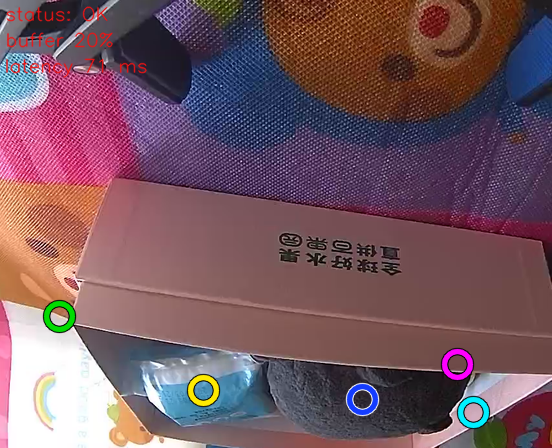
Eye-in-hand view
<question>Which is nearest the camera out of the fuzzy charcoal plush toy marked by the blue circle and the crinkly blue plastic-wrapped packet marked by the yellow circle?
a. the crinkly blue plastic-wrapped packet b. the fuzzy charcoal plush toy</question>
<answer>b</answer>
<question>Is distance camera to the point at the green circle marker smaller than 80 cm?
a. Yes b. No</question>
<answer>a</answer>
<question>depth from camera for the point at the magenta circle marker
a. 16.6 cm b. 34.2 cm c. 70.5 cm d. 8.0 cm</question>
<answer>a</answer>
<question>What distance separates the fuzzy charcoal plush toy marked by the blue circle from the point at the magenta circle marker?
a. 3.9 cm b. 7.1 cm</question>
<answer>a</answer>
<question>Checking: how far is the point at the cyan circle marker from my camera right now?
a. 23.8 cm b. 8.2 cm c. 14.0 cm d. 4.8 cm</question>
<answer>a</answer>
